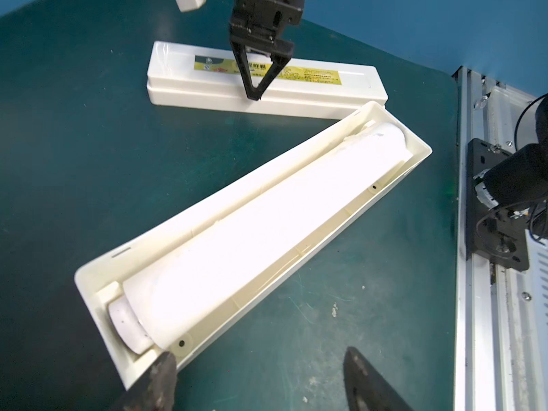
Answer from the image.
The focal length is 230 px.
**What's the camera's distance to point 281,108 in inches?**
The scene depth at point 281,108 is 13.1in.

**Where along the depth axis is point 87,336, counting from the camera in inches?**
The camera sees point 87,336 at a depth of 6.8in.

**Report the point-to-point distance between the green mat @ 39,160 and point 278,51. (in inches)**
In the real scene, the green mat @ 39,160 and point 278,51 are separated by 10.9in, point to point.

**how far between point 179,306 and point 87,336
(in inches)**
Taking depth into account, point 179,306 and point 87,336 are 3.9in apart.

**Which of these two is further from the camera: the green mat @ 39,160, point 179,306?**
Ranking the green mat @ 39,160 and point 179,306 by depth, the farther comes out as the green mat @ 39,160.

